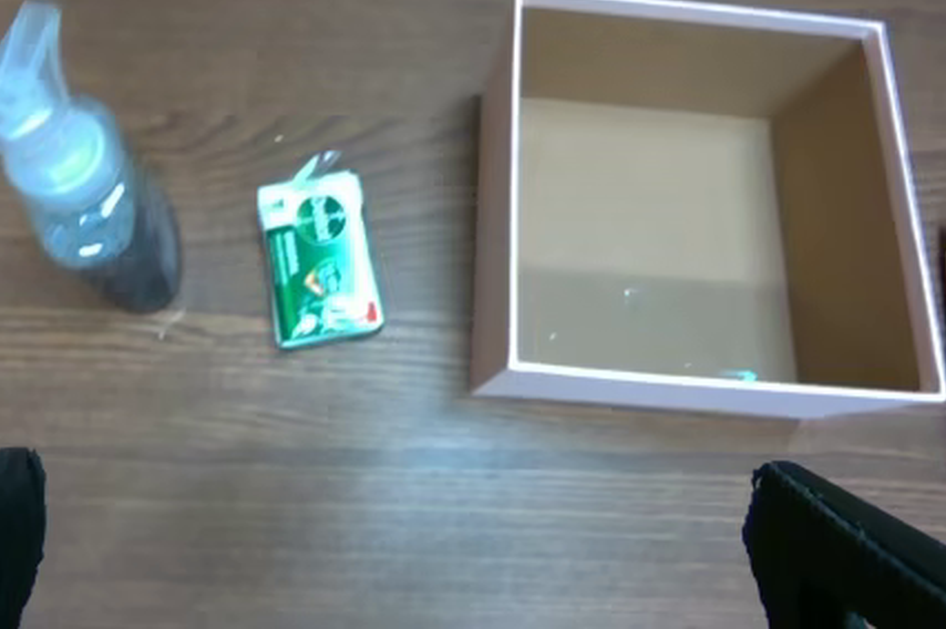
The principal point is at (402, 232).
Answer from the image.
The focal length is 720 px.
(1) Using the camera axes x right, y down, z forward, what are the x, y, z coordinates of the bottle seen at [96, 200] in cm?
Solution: (-12.4, -1.3, 29.1)
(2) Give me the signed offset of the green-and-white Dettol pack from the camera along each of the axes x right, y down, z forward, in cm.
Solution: (-3.9, 4.0, 37.2)
